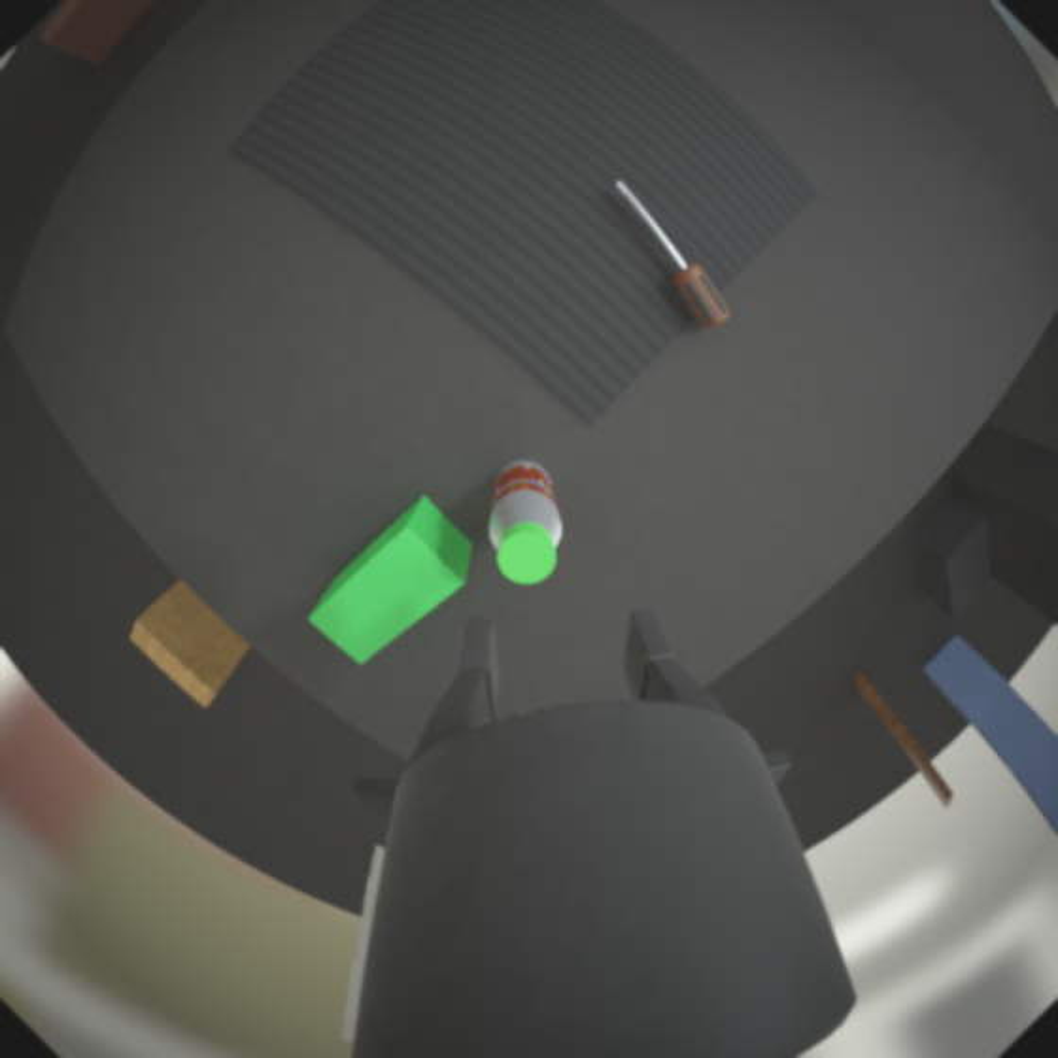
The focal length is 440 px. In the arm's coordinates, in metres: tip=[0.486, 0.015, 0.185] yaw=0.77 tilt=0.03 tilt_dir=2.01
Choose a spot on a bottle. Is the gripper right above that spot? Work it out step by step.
Bottle: at (524, 522)
Going straight down, the gripper lands at: (542, 516)
Error right in the picture ≈ -0.011 m
Error up in the picture ≈ 0.001 m
Picture right, in the arm's axes = (cos(yaw), sin(yaw)) = (cos(0.77), sin(0.77)) = (0.718, 0.696)
Picture up, in the arm's axes = (-sin(yaw), cos(yaw)) = (-0.696, 0.718)
Move = error right × picture right + error up × picture up = -0.011 × (0.718, 0.696) + 0.001 × (-0.696, 0.718) = (-0.009, -0.007) m
Goal = tip + move = (0.486, 0.015) + (-0.009, -0.007) = (0.477, 0.008) m
Distance to move = √((-0.009)² + (-0.007)²) = 0.011 m
Lined up (within 0.02 m)? 0.011 < 0.02, so yes
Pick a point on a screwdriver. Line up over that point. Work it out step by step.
Screwdriver: at (688, 276)
Going straight down, the gripper lands at: (542, 516)
Error right in the picture ≈ 0.108 m
Error up in the picture ≈ 0.146 m
Picture right, in the arm's axes = (cos(yaw), sin(yaw)) = (cos(0.77), sin(0.77)) = (0.718, 0.696)
Picture up, in the arm's axes = (-sin(yaw), cos(yaw)) = (-0.696, 0.718)
Move = error right × picture right + error up × picture up = 0.108 × (0.718, 0.696) + 0.146 × (-0.696, 0.718) = (-0.024, 0.180) m
Goal = tip + move = (0.486, 0.015) + (-0.024, 0.180) = (0.462, 0.195) m
Distance to move = √((-0.024)² + 0.180²) = 0.182 m
Lined up to begin with (within 0.02 m)? 0.182 ≥ 0.02, so no
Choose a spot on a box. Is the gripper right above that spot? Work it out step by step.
Box: at (393, 582)
Going straight down, the gripper lands at: (542, 516)
Error right in the picture ≈ -0.103 m
Error up in the picture ≈ -0.059 m
Picture right, in the arm's axes = (cos(yaw), sin(yaw)) = (cos(0.77), sin(0.77)) = (0.718, 0.696)
Picture up, in the arm's axes = (-sin(yaw), cos(yaw)) = (-0.696, 0.718)
Move = error right × picture right + error up × picture up = -0.103 × (0.718, 0.696) + (-0.059) × (-0.696, 0.718) = (-0.033, -0.114) m
Goal = tip + move = (0.486, 0.015) + (-0.033, -0.114) = (0.453, -0.099) m
Distance to move = √((-0.033)² + (-0.114)²) = 0.119 m
Lined up (within 0.02 m)? 0.119 ≥ 0.02, so no
